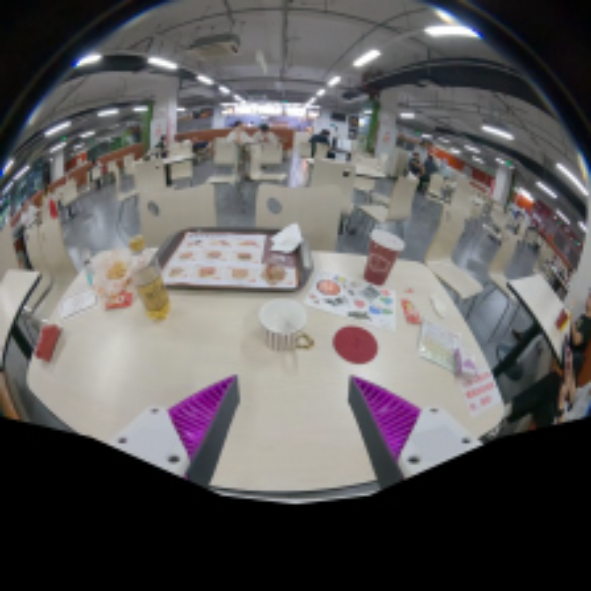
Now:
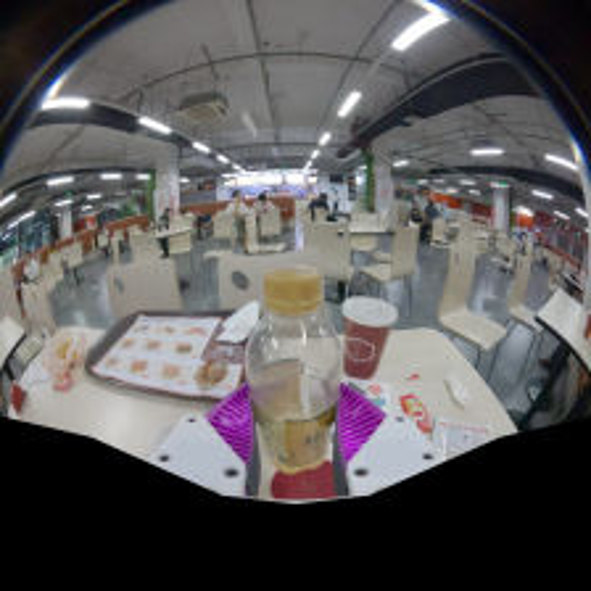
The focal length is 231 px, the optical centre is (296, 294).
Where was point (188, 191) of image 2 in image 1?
[184, 119]
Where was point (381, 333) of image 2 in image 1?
[393, 255]
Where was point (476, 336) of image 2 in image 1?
[456, 285]
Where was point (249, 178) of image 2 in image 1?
[247, 107]
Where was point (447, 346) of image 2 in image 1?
[432, 279]
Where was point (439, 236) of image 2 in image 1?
[435, 190]
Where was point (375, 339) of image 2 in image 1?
[390, 258]
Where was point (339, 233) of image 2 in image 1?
[344, 172]
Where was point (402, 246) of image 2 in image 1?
[400, 194]
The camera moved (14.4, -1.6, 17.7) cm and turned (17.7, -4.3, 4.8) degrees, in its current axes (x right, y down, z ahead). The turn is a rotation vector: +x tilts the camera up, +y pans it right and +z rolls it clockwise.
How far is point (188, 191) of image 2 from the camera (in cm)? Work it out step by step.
Match in image 1: (184, 119)
Lens distortion: too large to triangulate
Depth by eye ≈ 662.0 cm
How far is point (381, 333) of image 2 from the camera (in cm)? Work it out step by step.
Match in image 1: (393, 255)
Lens distortion: too large to triangulate
Depth by eye ≈ 32.4 cm
